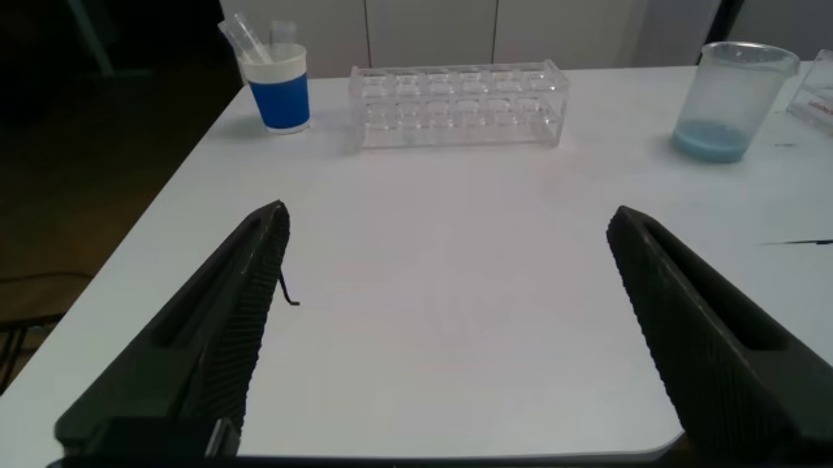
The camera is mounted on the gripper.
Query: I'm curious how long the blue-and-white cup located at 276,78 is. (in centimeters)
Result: 10.4
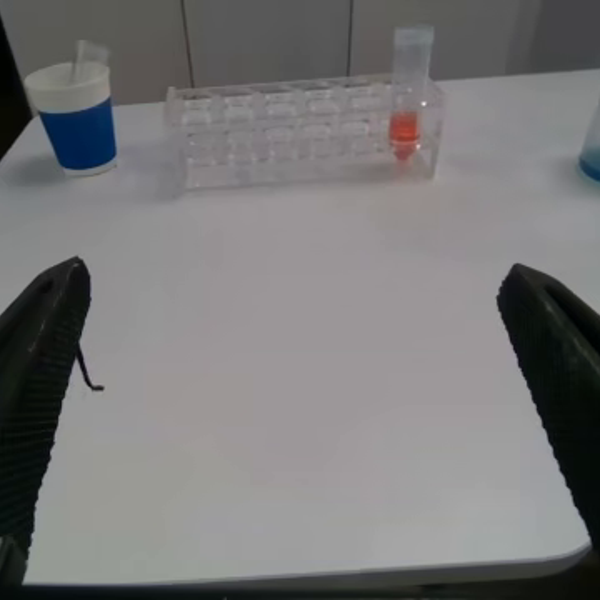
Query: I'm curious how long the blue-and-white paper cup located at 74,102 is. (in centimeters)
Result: 11.0
